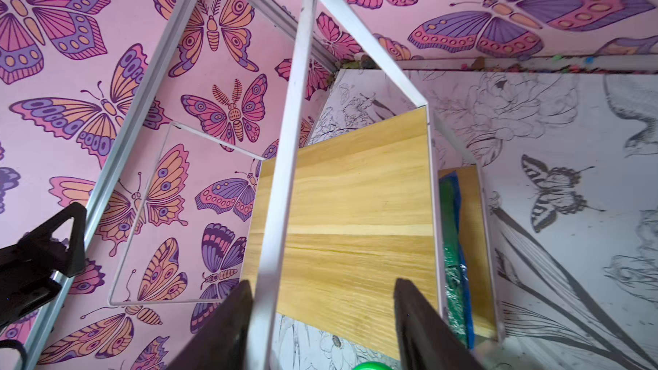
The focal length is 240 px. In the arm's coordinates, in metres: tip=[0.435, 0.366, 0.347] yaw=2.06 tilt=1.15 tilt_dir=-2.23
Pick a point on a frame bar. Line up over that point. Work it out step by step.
Frame bar: pixel (280, 243)
Going straight down, the gripper lands at: (506, 306)
Error right in the image ≈ -0.006 m
Error up in the image ≈ 0.016 m
Image right, in the arm's axes = (cos(yaw), sin(yaw)) = (cos(2.06), sin(2.06)) = (-0.470, 0.883)
Image up, in the arm's axes = (-sin(yaw), cos(yaw)) = (-0.883, -0.470)
Move = error right × image right + error up × image up = -0.006 × (-0.470, 0.883) + 0.016 × (-0.883, -0.470) = (-0.011, -0.013) m
New position = tip + move = (0.435, 0.366) + (-0.011, -0.013) = (0.424, 0.353) m
Length of the move = √((-0.011)² + (-0.013)²) = 0.017 m
Lined up already (within 0.02 m)? 0.017 < 0.02, so yes
